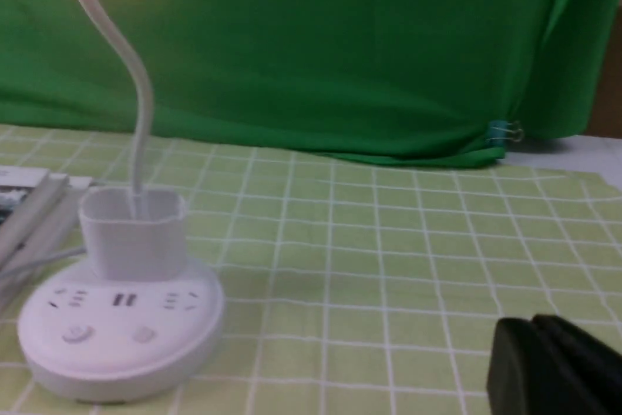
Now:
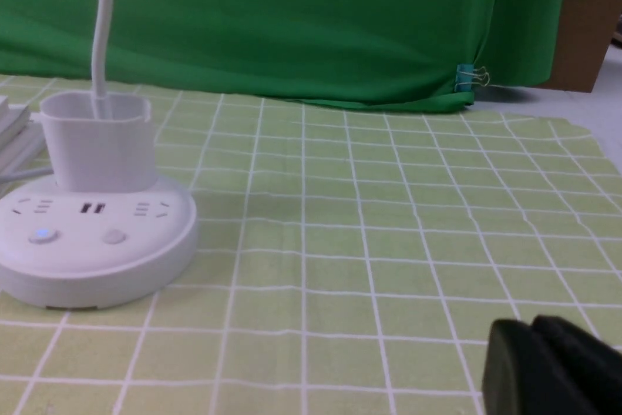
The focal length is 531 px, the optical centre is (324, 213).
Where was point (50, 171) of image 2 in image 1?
[87, 248]
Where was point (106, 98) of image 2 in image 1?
[143, 195]
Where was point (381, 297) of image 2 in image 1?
[399, 391]
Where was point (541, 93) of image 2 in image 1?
[576, 141]
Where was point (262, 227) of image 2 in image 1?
[285, 309]
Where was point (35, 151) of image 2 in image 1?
[72, 223]
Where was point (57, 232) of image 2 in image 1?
[90, 329]
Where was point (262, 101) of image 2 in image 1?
[292, 156]
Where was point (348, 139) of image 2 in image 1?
[375, 202]
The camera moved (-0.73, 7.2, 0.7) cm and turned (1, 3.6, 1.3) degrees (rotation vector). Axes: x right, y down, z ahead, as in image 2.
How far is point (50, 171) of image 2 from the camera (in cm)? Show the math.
Match in image 1: (87, 248)
Lens distortion: small
Without the rotation = (87, 248) rotated by (-1, -3.6, -1.3) degrees = (46, 264)
Parallax in y = 264 - 171 = 93 px
Pixels from centre = 264 - 213 = 51 px
Depth = (focal length · move down - pixels from centre · move ahead) / parallax = (531 · 7.2 - 51 · 0.7) / 93 = (3823.2 - 35.7) / 93 = 3787.5 / 93 = 40.7 cm
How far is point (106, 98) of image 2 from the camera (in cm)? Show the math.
Match in image 1: (143, 195)
Lens distortion: small
Without the rotation = (143, 195) rotated by (-1, -3.6, -1.3) degrees = (105, 209)
Parallax in y = 209 - 98 = 111 px
Pixels from centre = 209 - 213 = -4 px
Depth = (focal length · move down - pixels from centre · move ahead) / parallax = (531 · 7.2 - (-4) · 0.7) / 111 = (3823.2 - (-2.8)) / 111 = 3826 / 111 = 34.5 cm
